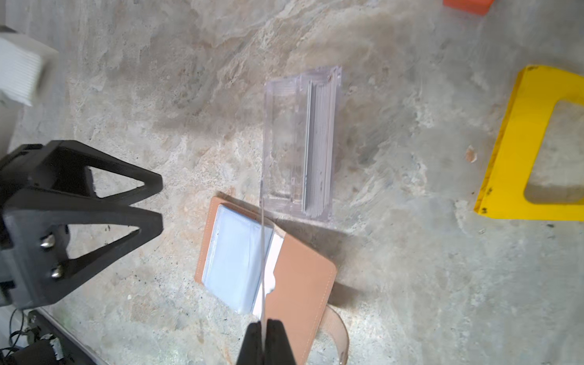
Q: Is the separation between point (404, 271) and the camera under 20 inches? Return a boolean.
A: True
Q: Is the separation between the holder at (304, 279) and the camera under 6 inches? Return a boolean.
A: False
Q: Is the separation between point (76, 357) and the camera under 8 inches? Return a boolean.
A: False
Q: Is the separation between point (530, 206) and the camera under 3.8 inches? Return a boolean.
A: False
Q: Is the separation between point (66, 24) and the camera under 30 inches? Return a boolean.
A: True
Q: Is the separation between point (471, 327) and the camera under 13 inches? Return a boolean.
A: True
